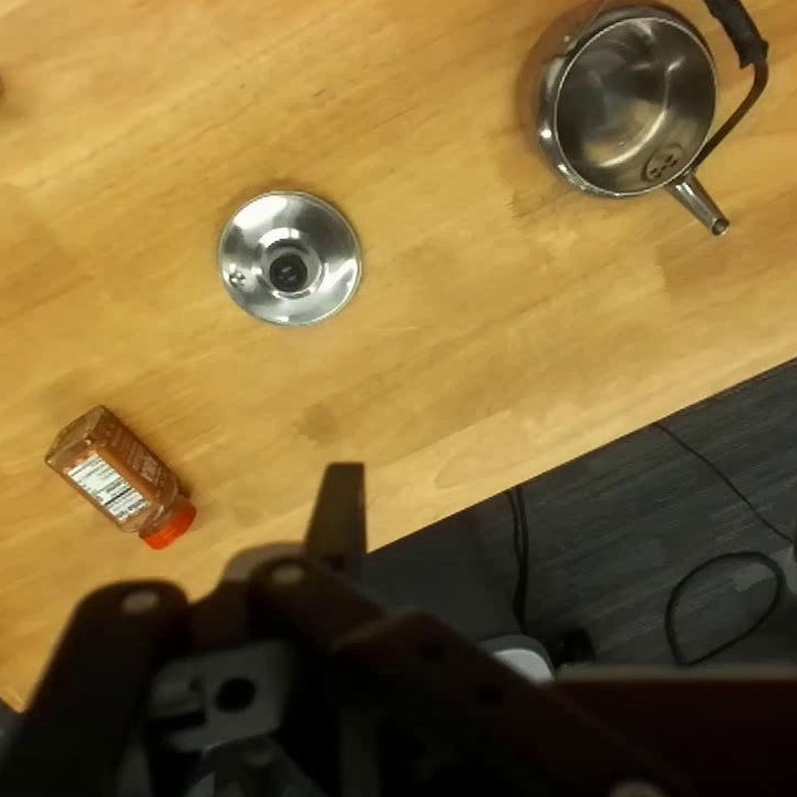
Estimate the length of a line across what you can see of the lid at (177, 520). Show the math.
Actual span ≈ 4.3 cm
Opposite edges: (150, 546), (193, 505)
Span in the image = √((193 - 150)² + (546 - 505)²) = 59 px
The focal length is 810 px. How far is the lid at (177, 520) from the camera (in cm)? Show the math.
Distance from the camera = focal length · actual span / span in the image = 810 · 4.3 / 59 = 59.0 cm
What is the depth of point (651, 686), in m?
0.10
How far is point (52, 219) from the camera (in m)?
0.52
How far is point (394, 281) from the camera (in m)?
0.57
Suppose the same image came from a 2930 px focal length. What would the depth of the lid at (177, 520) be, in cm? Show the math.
Distance from the camera = focal length · actual span / span in the image = 2930 · 4.3 / 59 = 213.5 cm
